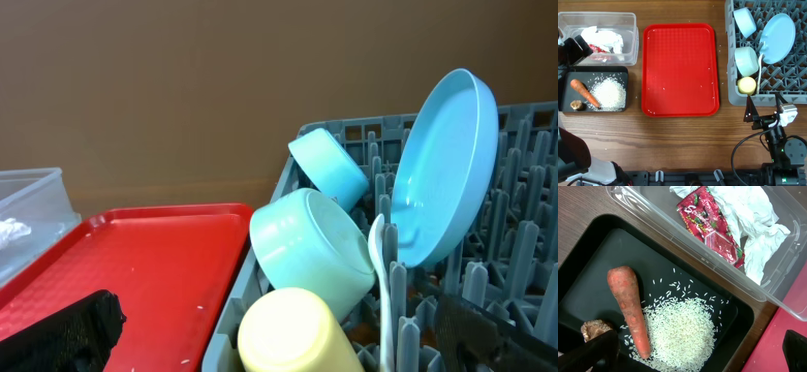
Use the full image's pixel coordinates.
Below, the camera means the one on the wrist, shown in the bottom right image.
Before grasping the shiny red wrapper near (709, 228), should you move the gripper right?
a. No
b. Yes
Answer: b
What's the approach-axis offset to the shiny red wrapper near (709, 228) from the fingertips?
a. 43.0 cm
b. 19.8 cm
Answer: b
